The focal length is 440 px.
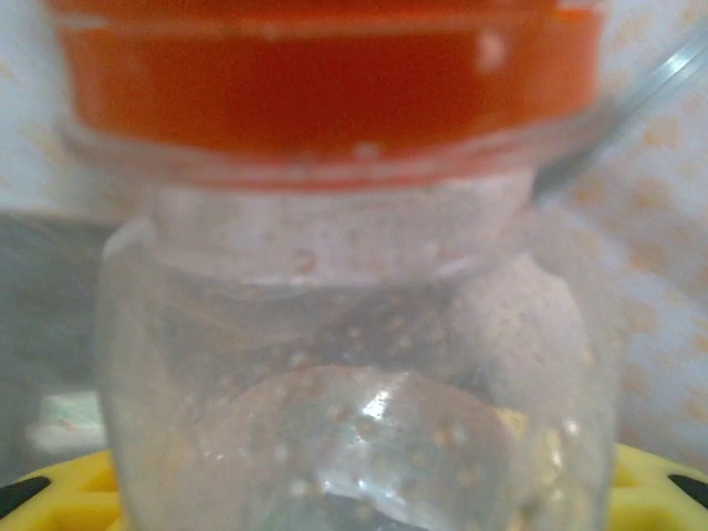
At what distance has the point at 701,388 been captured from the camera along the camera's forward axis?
593mm

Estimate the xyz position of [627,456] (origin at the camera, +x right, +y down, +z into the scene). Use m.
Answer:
(0.045, 0.030, 0.069)

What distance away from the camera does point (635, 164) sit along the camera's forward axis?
67.1 cm

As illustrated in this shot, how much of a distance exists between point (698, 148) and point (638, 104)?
0.108m

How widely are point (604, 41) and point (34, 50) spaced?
659 mm

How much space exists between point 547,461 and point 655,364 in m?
0.716

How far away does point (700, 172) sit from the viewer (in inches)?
23.88

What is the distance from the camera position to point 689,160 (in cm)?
61.6

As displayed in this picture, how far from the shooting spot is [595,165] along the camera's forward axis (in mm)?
717

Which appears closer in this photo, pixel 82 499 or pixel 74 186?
pixel 82 499

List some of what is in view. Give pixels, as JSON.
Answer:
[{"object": "orange-capped bottle", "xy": [354, 387]}]

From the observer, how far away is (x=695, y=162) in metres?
0.612

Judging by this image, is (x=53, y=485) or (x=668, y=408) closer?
(x=53, y=485)

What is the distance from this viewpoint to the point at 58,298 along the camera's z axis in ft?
1.410

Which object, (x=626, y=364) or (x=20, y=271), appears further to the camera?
(x=626, y=364)

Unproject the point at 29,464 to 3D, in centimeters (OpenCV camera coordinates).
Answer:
(-25.3, 15.7, 34.2)

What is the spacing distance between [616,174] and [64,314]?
78.3cm

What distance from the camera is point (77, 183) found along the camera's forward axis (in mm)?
462
